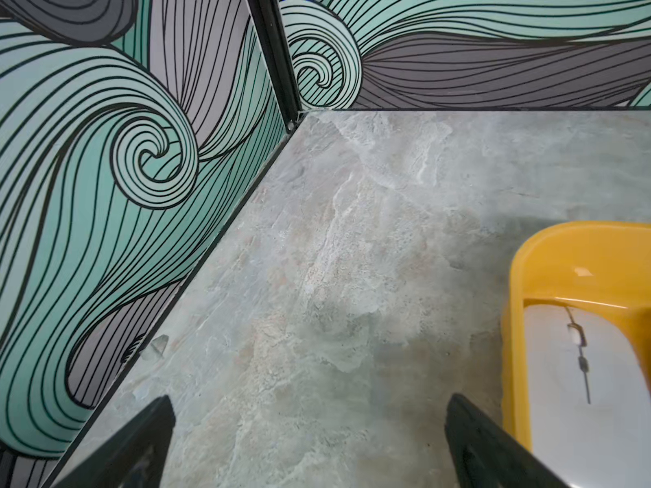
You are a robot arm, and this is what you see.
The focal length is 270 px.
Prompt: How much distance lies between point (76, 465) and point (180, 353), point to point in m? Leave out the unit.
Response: 0.11

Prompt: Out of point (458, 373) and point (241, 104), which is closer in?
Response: point (458, 373)

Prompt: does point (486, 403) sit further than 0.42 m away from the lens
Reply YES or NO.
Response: NO

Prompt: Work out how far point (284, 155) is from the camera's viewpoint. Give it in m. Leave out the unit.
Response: 0.40

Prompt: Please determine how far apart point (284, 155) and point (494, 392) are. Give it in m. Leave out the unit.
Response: 0.35

